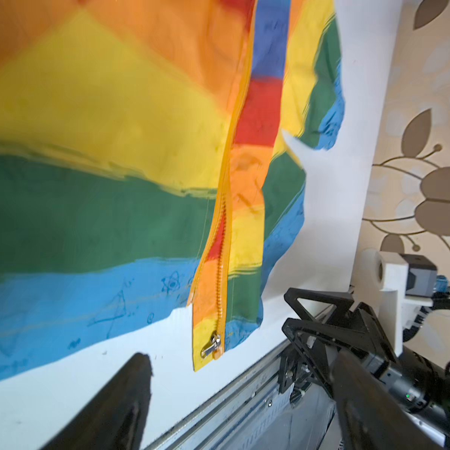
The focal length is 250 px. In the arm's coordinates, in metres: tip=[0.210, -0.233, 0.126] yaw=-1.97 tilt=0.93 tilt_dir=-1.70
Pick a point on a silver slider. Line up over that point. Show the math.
Silver slider: pixel (214, 345)
Spot straight below the gripper: (113, 290)
Offset right in the picture ~ 0.097 m
Offset up in the picture ~ -0.102 m
Picture right, in the arm's axes = (cos(yaw), sin(yaw)) = (cos(-1.97), sin(-1.97)) = (-0.389, -0.921)
Picture up, in the arm's axes = (-sin(yaw), cos(yaw)) = (0.921, -0.389)
Move = offset right * picture right + offset up * picture up = 0.097 * (-0.389, -0.921) + (-0.102) * (0.921, -0.389) = (-0.132, -0.050) m
Target = tip + move = (0.210, -0.233) + (-0.132, -0.050) = (0.078, -0.283) m
Length of the move = sqrt((-0.132)**2 + (-0.050)**2) = 0.141 m
Lined up before moving (within 0.02 m)? 0.141 >= 0.02, so no
